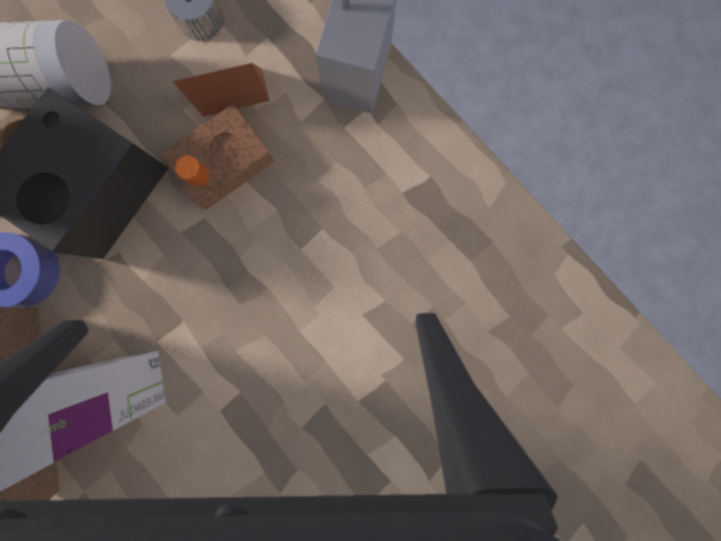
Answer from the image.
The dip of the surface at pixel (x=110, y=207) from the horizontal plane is 90 degrees.
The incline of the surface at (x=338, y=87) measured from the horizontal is 90 degrees.
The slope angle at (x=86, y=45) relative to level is 90 degrees.
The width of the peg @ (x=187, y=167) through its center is 1.8 cm.
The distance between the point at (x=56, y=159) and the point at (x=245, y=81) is 14.5 cm.
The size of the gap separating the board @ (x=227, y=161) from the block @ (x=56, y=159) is 0.5 cm.
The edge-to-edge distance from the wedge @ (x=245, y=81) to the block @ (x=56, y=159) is 5.3 cm.
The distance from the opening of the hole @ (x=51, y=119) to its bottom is 0.4 cm.
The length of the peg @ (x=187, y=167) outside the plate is 1.8 cm.
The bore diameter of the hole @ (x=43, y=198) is 3.8 cm.
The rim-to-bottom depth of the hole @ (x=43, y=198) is 1.6 cm.
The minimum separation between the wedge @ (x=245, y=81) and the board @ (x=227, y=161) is 0.7 cm.
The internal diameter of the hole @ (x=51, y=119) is 1.3 cm.
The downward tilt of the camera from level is 86 degrees.
